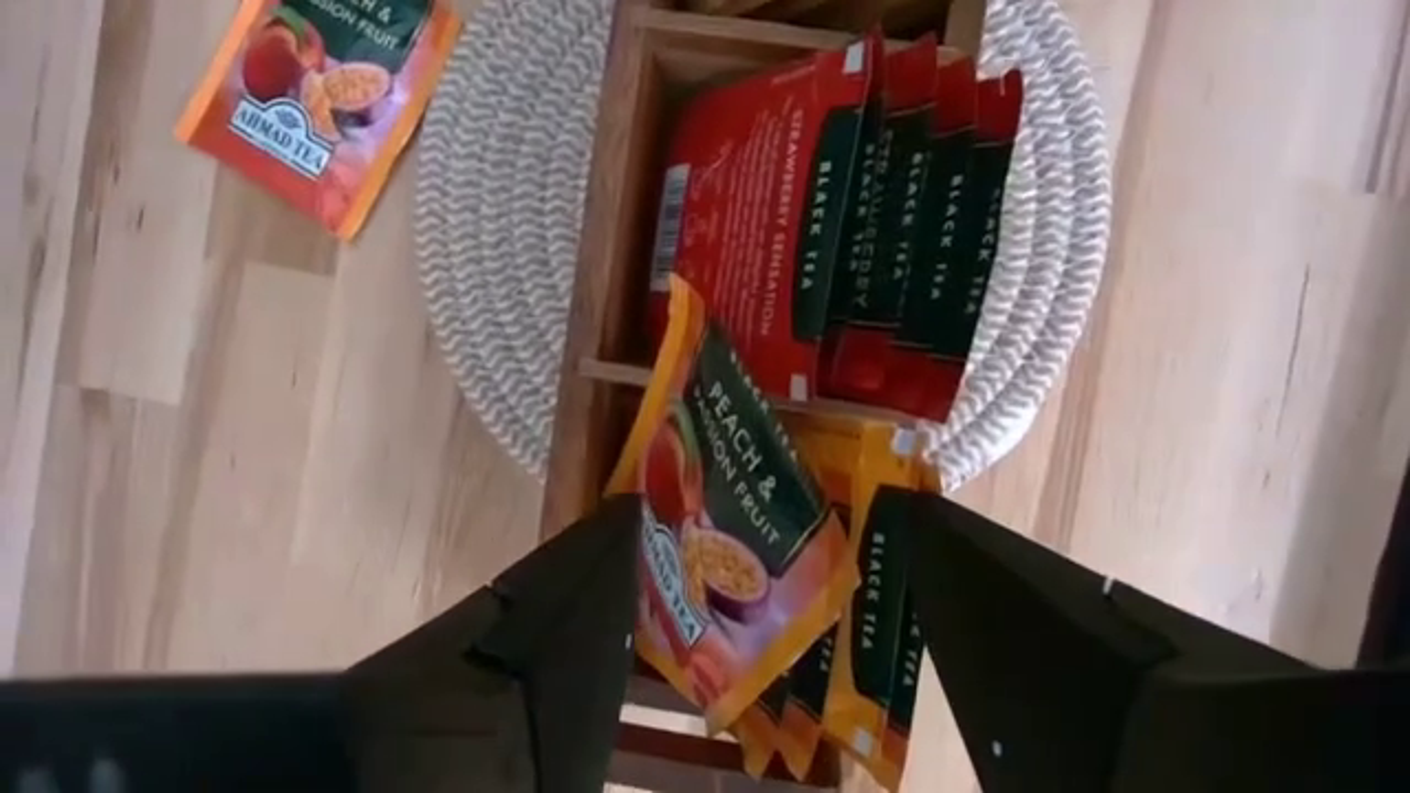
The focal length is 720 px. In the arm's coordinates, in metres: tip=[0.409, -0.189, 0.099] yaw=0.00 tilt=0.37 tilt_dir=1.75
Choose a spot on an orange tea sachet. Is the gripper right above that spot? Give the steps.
Orange tea sachet: at (305, 109)
Where the gripper would land: (785, 510)
Error right in the picture ≈ -0.141 m
Error up in the picture ≈ 0.104 m
Picture right, in the arm's axes = (cos(yaw), sin(yaw)) = (cos(0.00), sin(0.00)) = (1.000, 0.000)
Picture up, in the arm's axes = (-sin(yaw), cos(yaw)) = (0.000, 1.000)
Move = error right × picture right + error up × picture up = -0.141 × (1.000, 0.000) + 0.104 × (0.000, 1.000) = (-0.141, 0.104) m
Target = tip + move = (0.409, -0.189) + (-0.141, 0.104) = (0.268, -0.085) m
Distance to move = √((-0.141)² + 0.104²) = 0.175 m
Lined up (within 0.02 m)? 0.175 ≥ 0.02, so no
